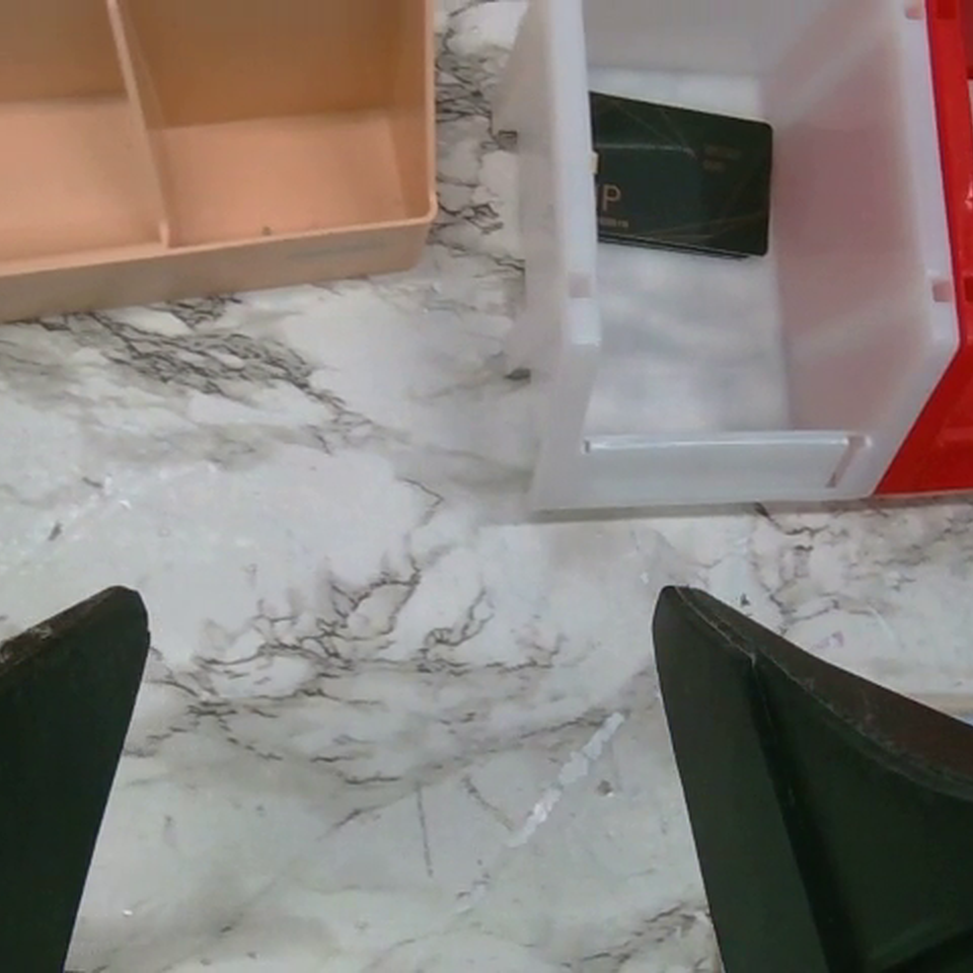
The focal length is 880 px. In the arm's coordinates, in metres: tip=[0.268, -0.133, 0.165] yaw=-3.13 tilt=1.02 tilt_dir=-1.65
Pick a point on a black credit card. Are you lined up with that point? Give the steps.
Black credit card: pixel (686, 161)
Going straight down, the gripper lands at: (356, 616)
Gap right in the picture ≈ 0.120 m
Gap up in the picture ≈ 0.168 m
Picture right, in the arm's axes = (cos(yaw), sin(yaw)) = (cos(-3.13), sin(-3.13)) = (-1.000, -0.012)
Picture up, in the arm's axes = (-sin(yaw), cos(yaw)) = (0.012, -1.000)
Move = gap right × picture right + gap up × picture up = 0.120 × (-1.000, -0.012) + 0.168 × (0.012, -1.000) = (-0.118, -0.169) m
Target = tip + move = (0.268, -0.133) + (-0.118, -0.169) = (0.150, -0.302) m
Distance to move = √((-0.118)² + (-0.169)²) = 0.206 m
Lined up (within 0.02 m)? 0.206 ≥ 0.02, so no
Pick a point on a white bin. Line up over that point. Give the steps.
White bin: pixel (732, 373)
Going straight down, the gripper lands at: (356, 616)
Gap right in the picture ≈ 0.139 m
Gap up in the picture ≈ 0.089 m
Picture right, in the arm's axes = (cos(yaw), sin(yaw)) = (cos(-3.13), sin(-3.13)) = (-1.000, -0.012)
Picture up, in the arm's axes = (-sin(yaw), cos(yaw)) = (0.012, -1.000)
Move = gap right × picture right + gap up × picture up = 0.139 × (-1.000, -0.012) + 0.089 × (0.012, -1.000) = (-0.138, -0.091) m
Target = tip + move = (0.268, -0.133) + (-0.138, -0.091) = (0.130, -0.224) m
Distance to move = √((-0.138)² + (-0.091)²) = 0.165 m
Lined up before moving (within 0.02 m)? 0.165 ≥ 0.02, so no
